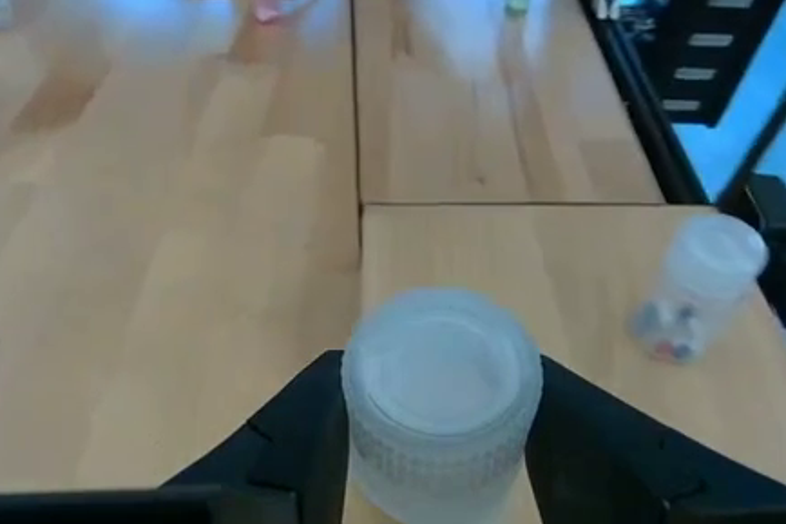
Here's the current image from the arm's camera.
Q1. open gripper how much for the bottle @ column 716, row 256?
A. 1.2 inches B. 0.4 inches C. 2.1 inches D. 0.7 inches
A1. A

